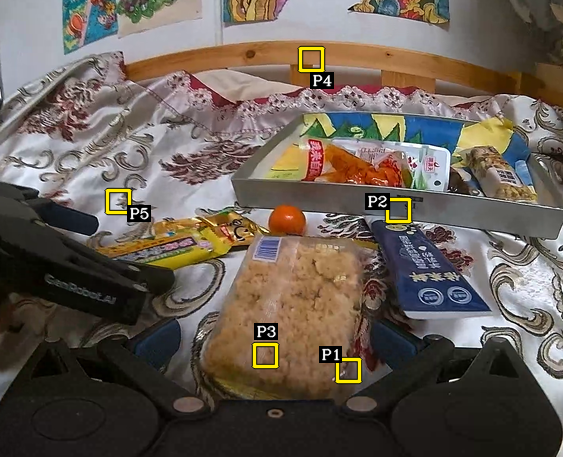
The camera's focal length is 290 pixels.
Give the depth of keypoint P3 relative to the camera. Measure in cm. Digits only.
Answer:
14
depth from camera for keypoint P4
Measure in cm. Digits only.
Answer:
54
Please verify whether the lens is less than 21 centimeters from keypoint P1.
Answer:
Yes.
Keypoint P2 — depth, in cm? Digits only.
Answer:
25
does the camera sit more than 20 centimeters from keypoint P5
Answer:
Yes.
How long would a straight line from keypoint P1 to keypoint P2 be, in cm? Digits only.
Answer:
17
